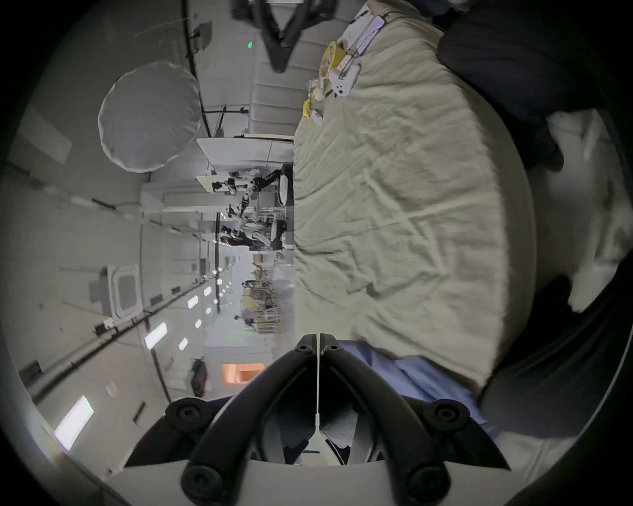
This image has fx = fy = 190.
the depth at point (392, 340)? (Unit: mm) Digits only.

324

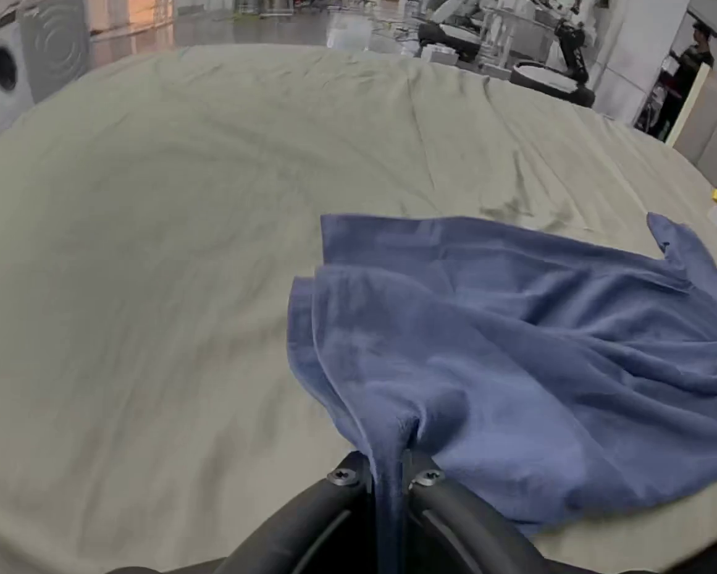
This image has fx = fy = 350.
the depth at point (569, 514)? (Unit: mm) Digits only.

147

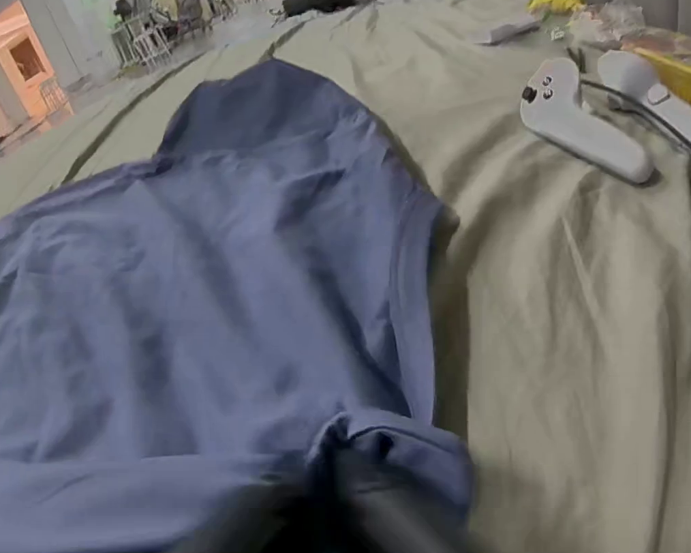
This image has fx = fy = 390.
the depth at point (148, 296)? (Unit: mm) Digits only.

229

